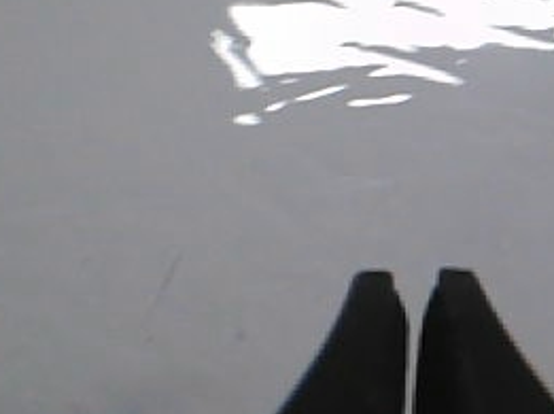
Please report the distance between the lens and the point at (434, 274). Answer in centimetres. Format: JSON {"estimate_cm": 23.7}
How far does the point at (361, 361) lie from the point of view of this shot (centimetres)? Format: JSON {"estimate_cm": 9.3}
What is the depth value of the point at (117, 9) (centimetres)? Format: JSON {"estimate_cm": 25.2}
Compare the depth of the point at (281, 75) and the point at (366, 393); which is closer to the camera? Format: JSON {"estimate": "point at (366, 393)"}
